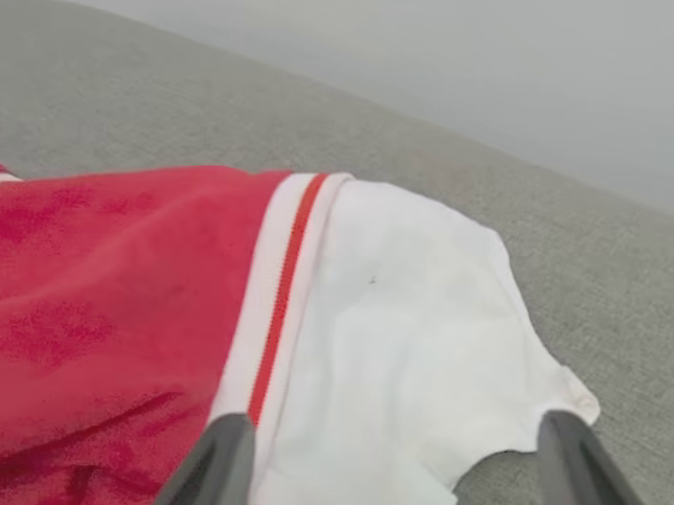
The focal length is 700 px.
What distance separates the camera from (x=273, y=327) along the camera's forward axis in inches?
7.72

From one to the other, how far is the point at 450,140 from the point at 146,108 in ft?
0.526

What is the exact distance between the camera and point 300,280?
20.5cm

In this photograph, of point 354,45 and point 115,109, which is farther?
point 354,45

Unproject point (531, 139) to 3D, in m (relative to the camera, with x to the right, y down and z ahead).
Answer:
(0.135, -0.078, 0.491)

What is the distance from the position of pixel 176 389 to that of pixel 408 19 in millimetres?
386

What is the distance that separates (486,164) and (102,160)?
18.3 cm

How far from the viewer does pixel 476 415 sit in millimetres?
202

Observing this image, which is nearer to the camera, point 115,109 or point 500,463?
point 500,463

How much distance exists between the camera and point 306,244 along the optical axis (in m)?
0.210

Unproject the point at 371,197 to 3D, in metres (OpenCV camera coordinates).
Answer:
(0.011, -0.017, 0.221)

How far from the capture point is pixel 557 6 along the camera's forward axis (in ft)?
1.430

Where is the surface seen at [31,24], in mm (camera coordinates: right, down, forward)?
(-196, -146, 478)

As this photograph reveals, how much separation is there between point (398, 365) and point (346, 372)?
17 millimetres

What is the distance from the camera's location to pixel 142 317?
196 millimetres

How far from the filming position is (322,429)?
0.189 metres

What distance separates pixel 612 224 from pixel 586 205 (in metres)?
0.016

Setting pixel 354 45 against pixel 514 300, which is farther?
pixel 354 45

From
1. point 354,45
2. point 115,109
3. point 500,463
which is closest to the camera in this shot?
point 500,463

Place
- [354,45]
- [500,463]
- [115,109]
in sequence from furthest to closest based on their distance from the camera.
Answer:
[354,45] > [115,109] > [500,463]

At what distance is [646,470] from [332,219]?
12.4 cm

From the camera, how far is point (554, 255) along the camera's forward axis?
0.957ft

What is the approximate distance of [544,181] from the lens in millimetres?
338
